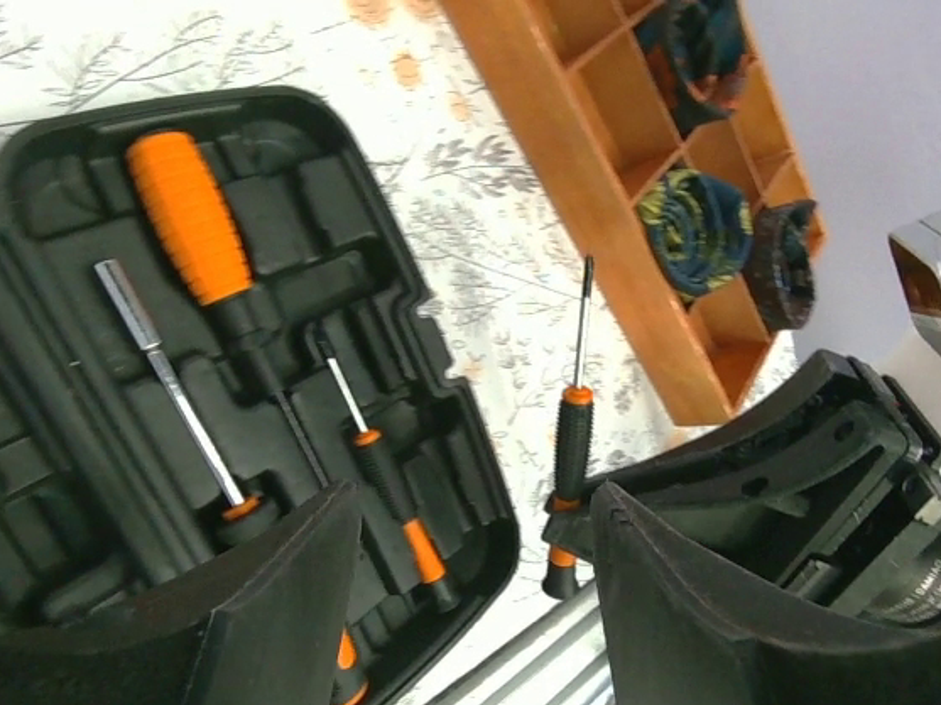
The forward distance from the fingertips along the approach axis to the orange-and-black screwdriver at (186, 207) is 13 cm.
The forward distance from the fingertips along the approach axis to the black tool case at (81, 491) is 4 cm.
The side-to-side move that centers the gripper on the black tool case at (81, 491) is 13 cm left.
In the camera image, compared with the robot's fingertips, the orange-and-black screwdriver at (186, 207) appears higher.
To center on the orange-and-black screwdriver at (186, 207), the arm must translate left.
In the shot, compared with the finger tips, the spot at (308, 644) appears lower.
